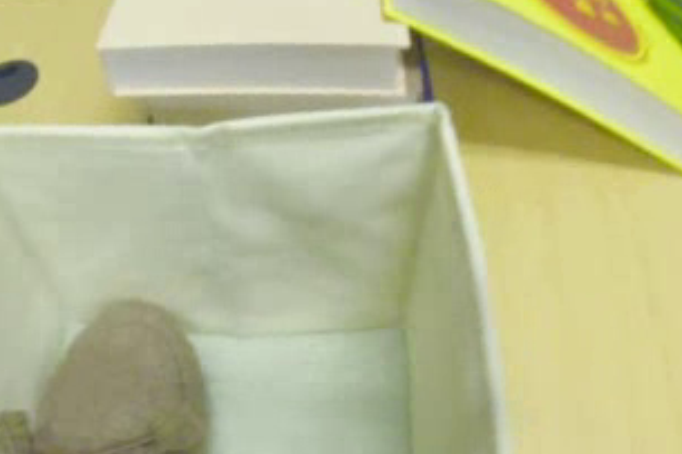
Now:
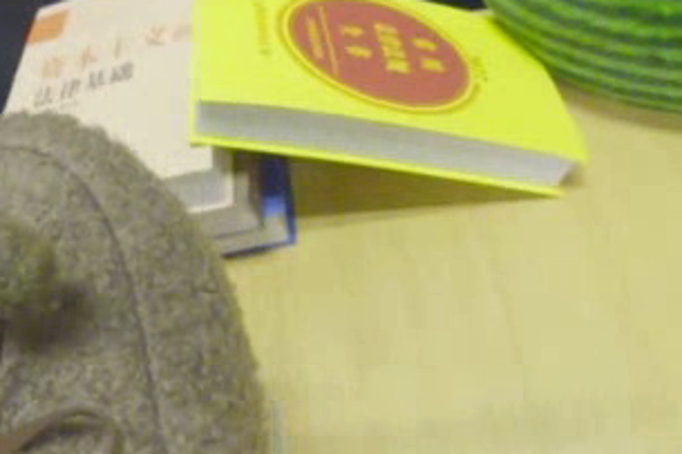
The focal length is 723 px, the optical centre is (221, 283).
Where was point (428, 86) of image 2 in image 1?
[610, 34]
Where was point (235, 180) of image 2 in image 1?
[406, 72]
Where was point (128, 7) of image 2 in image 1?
out of view
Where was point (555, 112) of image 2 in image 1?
out of view
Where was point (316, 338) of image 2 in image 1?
hidden
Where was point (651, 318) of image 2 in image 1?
out of view
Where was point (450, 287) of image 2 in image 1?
[588, 238]
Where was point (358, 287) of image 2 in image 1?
[495, 219]
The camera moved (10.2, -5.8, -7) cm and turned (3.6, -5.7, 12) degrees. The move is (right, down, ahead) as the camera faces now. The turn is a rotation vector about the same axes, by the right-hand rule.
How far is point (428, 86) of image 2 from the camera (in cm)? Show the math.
Same point in image 1: (610, 34)
Lens distortion: too large to triangulate
Estimated depth: about 42.5 cm
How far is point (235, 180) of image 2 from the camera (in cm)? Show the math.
Same point in image 1: (406, 72)
Lens distortion: too large to triangulate
Estimated depth: about 44.0 cm
